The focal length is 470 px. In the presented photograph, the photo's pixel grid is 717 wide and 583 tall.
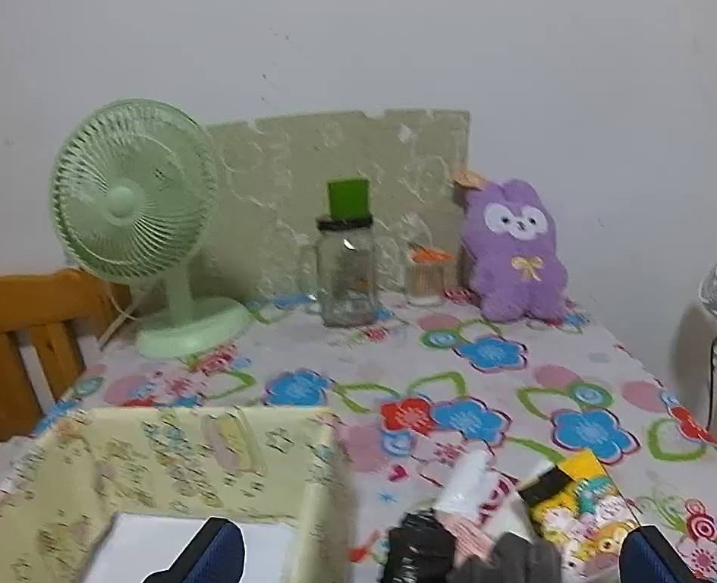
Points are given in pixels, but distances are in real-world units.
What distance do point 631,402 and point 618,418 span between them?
1.44 inches

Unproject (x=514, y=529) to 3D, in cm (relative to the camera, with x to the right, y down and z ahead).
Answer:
(9.2, 14.0, 24.1)

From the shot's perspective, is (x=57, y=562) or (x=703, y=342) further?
(x=703, y=342)

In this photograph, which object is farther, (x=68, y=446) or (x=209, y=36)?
(x=209, y=36)

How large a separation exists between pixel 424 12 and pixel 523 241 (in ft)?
1.254

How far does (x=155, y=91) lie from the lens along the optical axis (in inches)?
25.40

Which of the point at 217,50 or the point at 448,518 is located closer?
the point at 448,518

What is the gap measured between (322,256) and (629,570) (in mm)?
534

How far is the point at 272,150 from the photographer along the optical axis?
685 mm

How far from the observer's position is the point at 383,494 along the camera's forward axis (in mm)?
315

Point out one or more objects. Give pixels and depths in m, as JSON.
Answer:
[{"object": "purple plush bunny", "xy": [512, 252], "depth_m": 0.601}, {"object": "green desk fan", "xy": [136, 210], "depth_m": 0.472}, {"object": "pale yellow fabric box", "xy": [159, 468], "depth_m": 0.273}, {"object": "small toothpick jar", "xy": [425, 275], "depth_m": 0.656}, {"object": "black bag", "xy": [425, 559], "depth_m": 0.209}, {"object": "yellow cartoon packet", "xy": [584, 506], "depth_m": 0.206}]

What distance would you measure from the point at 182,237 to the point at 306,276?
26.5 cm

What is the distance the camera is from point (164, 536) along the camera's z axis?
0.273m

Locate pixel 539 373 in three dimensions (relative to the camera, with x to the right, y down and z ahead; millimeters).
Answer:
(192, 84, 463)

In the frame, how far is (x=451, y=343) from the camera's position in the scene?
0.546m

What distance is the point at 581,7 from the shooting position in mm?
594

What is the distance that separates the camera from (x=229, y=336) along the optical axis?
61.5 centimetres

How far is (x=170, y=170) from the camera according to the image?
47.4 centimetres
